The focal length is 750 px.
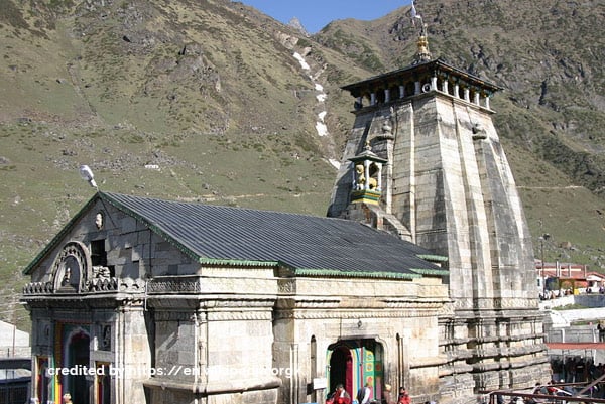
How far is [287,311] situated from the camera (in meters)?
20.2

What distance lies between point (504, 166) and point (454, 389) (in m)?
10.4

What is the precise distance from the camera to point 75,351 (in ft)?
75.8

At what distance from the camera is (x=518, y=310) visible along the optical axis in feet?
95.8

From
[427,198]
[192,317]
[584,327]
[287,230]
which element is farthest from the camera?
[584,327]

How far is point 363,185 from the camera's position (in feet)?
97.0

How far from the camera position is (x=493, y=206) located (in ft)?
96.1

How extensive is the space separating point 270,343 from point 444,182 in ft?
36.1

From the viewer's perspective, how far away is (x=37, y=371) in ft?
78.5

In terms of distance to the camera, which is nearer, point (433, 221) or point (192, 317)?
point (192, 317)

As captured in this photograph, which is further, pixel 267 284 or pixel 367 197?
pixel 367 197

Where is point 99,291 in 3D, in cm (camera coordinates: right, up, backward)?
(-561, -248, -2061)

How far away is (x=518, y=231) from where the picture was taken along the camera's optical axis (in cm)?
3042

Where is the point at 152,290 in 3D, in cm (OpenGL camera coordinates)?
(-407, -241, -2030)

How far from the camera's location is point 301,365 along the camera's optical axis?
20.2 m

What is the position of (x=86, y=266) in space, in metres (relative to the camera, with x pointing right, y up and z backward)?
(-6.40, -1.91, -22.09)

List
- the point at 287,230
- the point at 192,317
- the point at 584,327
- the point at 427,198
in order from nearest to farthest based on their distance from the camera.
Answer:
the point at 192,317, the point at 287,230, the point at 427,198, the point at 584,327

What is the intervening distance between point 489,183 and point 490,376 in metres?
7.46

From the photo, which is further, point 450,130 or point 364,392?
point 450,130

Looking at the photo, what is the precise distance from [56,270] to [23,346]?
1610 centimetres

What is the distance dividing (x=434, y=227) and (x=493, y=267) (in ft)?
9.80

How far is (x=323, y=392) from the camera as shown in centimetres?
2073

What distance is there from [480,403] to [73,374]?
1345cm
